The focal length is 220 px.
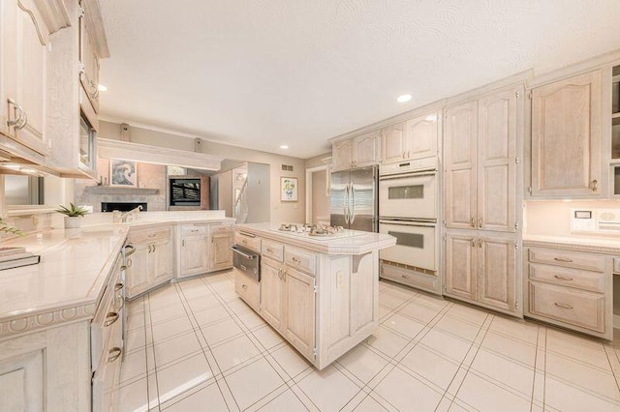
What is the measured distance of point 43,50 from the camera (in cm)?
120

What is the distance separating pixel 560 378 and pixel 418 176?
2.15 meters

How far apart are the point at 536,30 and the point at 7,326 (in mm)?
3177

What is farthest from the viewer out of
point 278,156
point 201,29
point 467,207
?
point 278,156

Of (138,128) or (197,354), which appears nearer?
(197,354)

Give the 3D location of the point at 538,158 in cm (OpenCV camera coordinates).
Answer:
(233, -49, 223)

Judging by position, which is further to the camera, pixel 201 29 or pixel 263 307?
pixel 263 307

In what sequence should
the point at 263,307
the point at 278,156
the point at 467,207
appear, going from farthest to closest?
the point at 278,156, the point at 467,207, the point at 263,307

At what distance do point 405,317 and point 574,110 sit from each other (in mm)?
2587

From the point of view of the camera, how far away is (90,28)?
160cm

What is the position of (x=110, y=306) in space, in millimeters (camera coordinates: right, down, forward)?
(-940, 474, 1031)

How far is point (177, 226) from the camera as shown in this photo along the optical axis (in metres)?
3.35

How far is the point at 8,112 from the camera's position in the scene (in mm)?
892

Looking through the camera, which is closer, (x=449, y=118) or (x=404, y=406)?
(x=404, y=406)

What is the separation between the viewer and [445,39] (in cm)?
173

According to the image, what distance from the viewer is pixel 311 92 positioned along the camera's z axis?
2.56 meters

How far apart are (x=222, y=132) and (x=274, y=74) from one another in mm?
2081

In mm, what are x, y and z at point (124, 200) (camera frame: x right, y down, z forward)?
(-2711, -78, 3191)

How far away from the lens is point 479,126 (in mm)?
2498

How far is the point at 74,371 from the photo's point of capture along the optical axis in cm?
66

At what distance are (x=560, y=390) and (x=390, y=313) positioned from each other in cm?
124

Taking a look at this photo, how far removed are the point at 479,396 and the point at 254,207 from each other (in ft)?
14.0

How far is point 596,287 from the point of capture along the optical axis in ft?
6.26
